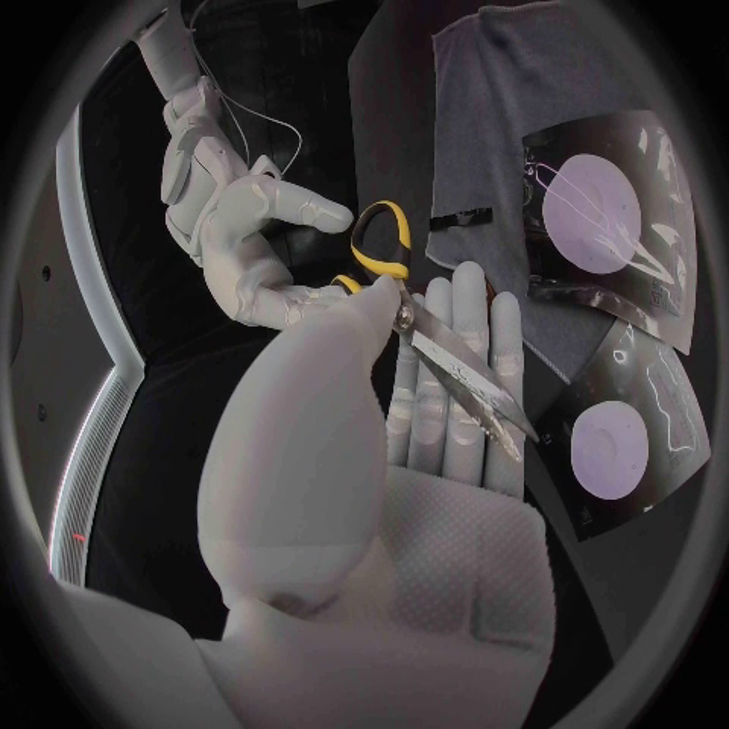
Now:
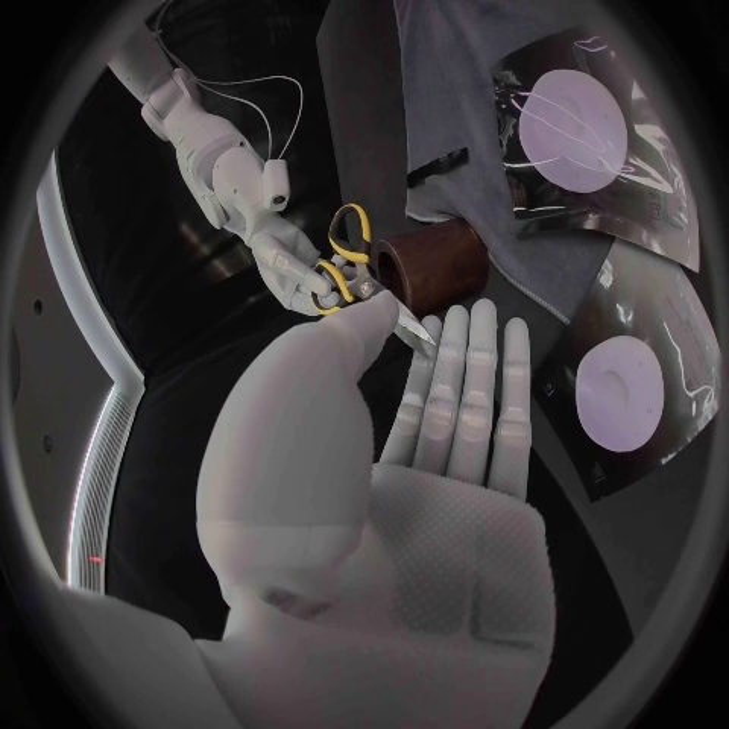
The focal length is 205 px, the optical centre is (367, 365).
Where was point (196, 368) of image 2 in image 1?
[196, 366]
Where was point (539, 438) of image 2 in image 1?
[535, 480]
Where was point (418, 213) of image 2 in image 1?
[438, 257]
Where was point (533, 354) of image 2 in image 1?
[535, 405]
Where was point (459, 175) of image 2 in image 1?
[481, 232]
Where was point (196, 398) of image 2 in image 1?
[194, 397]
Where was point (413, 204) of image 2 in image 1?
[434, 247]
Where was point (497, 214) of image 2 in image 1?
[514, 276]
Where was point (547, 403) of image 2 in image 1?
[545, 450]
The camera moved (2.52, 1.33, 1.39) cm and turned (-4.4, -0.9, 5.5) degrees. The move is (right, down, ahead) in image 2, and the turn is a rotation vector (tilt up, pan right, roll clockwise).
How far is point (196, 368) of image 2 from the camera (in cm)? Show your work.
Same point in image 1: (196, 366)
Lens distortion: too large to triangulate
Depth ≈ 115.7 cm
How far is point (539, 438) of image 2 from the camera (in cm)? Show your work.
Same point in image 1: (535, 480)
Lens distortion: too large to triangulate
Depth ≈ 18.8 cm
